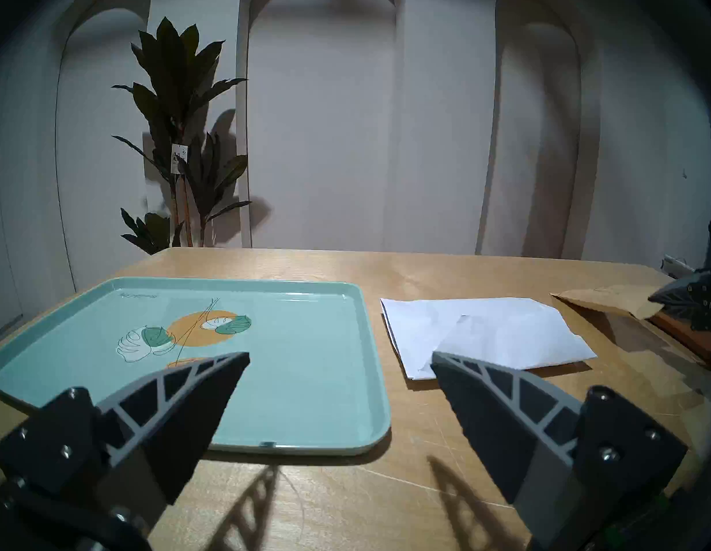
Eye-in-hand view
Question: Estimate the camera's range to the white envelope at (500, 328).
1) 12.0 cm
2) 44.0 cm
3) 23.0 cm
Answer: 3) 23.0 cm

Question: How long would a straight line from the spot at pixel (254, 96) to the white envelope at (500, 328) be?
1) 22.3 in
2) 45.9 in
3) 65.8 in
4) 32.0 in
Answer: 3) 65.8 in

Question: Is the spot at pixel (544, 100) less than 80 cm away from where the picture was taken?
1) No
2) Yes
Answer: 1) No

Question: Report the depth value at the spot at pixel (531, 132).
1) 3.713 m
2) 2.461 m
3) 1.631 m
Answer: 3) 1.631 m

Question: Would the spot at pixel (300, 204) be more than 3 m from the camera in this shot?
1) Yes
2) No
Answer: 2) No

